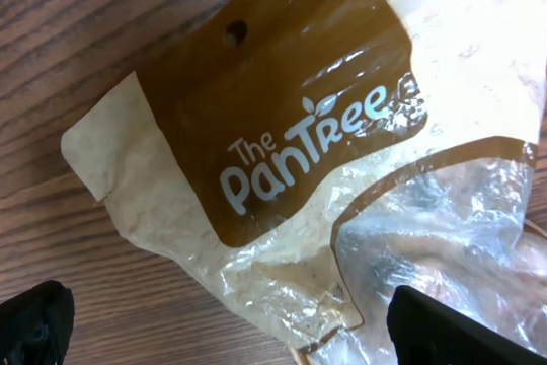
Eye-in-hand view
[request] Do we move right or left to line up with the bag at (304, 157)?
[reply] Right.
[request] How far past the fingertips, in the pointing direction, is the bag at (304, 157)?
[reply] 2 centimetres.
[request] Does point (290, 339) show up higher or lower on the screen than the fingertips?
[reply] Lower.
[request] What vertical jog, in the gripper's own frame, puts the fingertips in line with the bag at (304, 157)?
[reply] Up by 4 centimetres.
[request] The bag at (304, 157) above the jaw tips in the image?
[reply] Yes.
